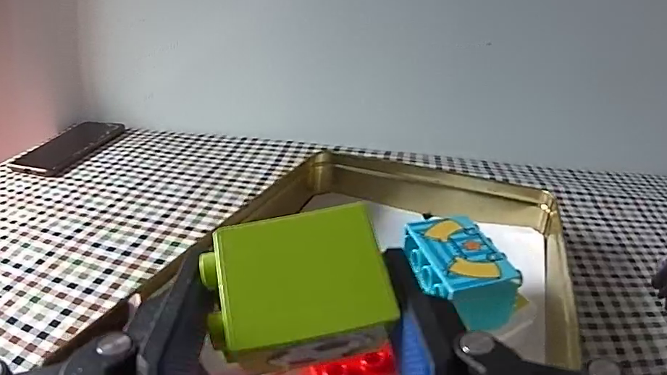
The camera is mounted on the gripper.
Moving the lime green block at (305,279) toward the gold tin tray at (548,211): is that a move to the left or to the right in this view?
[A] right [B] left
[A] right
Is the lime green block at (305,279) too wide to fit between gripper fingers that open to 30 mm?
[A] No [B] Yes
[B] Yes
From the camera's view, compared with the lime green block at (305,279), is the teal printed block at (464,268) right or left?
[A] left [B] right
[B] right
Someone wants to drag the dark phone to the teal printed block at (464,268). Do they drag it right or left in the picture?
[A] right [B] left
[A] right
Depth from the camera, the gold tin tray at (548,211) as reference: is the dark phone farther or closer?
[A] farther [B] closer
[A] farther
Along the camera's depth axis, is the gold tin tray at (548,211) farther or closer than the teal printed block at (464,268)?
[A] closer [B] farther
[B] farther
To head to the dark phone, should the teal printed block at (464,268) move down or up in the image?
[A] up [B] down
[A] up
Along the camera's depth axis, is the lime green block at (305,279) farther or closer than the teal printed block at (464,268)?
[A] closer [B] farther
[A] closer
